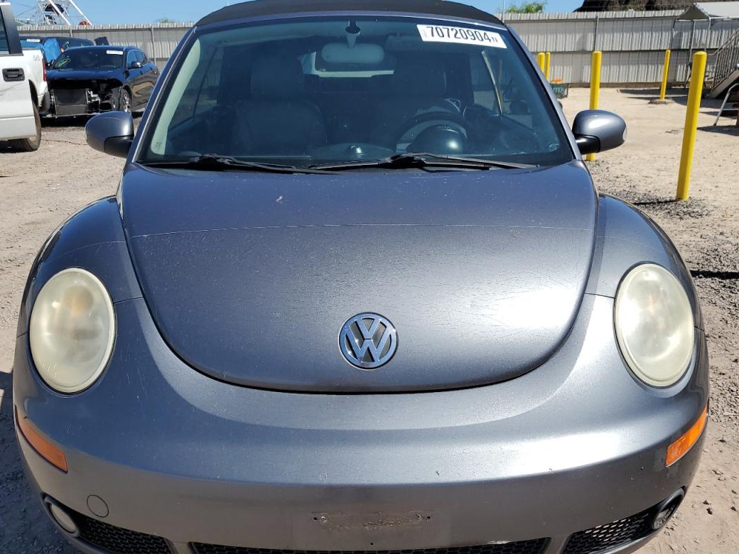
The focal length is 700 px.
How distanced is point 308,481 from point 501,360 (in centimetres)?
50

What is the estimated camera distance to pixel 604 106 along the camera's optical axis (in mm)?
17665

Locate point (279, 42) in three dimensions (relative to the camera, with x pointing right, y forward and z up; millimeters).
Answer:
(-348, 2739, 905)

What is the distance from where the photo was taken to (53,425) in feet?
4.97

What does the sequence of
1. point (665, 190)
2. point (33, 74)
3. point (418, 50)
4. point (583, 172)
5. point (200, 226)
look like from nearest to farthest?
1. point (200, 226)
2. point (583, 172)
3. point (418, 50)
4. point (665, 190)
5. point (33, 74)

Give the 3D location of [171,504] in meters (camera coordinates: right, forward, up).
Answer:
(-0.40, 1.41, -0.47)

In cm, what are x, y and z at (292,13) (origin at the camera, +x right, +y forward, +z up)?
(-31, 286, 106)

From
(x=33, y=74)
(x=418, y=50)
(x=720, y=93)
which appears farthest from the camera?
(x=720, y=93)

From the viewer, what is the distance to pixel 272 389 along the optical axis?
150 centimetres

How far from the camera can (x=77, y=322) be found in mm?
1654

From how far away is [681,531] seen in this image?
213cm

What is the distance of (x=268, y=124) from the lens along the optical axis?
2507 mm

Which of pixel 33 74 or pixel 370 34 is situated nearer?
pixel 370 34

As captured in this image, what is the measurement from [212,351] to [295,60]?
1.51m

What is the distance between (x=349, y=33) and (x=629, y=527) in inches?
78.7

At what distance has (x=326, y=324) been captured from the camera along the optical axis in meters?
1.58

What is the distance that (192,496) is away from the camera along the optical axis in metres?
1.40

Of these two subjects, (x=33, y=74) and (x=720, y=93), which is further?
(x=720, y=93)

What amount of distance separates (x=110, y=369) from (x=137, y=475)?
26 centimetres

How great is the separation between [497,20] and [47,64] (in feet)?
44.2

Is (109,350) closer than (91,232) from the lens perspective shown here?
Yes

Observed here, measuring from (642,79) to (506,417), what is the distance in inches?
1082

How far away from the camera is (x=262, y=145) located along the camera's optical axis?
243 centimetres
